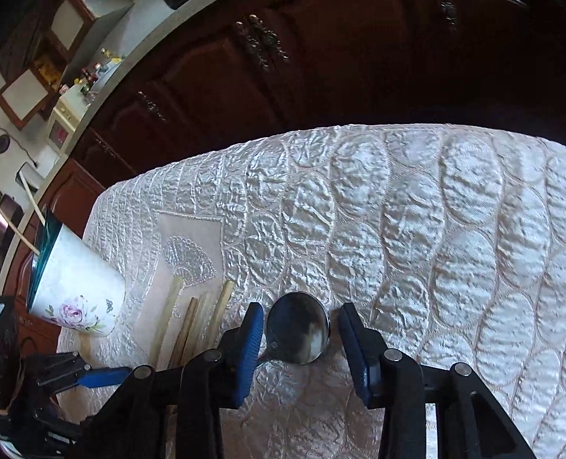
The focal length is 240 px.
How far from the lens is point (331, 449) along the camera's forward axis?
0.258 feet

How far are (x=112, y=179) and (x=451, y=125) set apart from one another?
4.484 feet

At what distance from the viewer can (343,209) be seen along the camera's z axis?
11.6 centimetres

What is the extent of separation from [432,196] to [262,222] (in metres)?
0.095

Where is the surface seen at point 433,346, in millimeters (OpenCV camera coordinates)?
(69, 52, 83)

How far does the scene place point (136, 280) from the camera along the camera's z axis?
0.746 ft

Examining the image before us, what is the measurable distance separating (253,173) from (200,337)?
117 millimetres

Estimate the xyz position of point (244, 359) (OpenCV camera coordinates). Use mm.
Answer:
(-14, 47, 77)

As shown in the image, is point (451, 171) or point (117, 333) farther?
point (117, 333)

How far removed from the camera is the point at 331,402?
3.75 inches

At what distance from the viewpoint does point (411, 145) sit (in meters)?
0.098

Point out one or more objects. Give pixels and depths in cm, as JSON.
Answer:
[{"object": "metal spoon", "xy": [297, 332], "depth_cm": 11.7}, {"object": "quilted cream tablecloth", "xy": [449, 227], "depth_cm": 8.7}]

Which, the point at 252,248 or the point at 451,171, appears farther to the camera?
the point at 252,248

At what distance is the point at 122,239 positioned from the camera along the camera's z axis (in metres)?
0.271

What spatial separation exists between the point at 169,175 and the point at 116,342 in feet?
0.615

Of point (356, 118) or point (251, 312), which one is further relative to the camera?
point (356, 118)

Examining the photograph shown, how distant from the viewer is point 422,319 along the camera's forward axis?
90 millimetres

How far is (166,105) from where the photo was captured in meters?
0.617
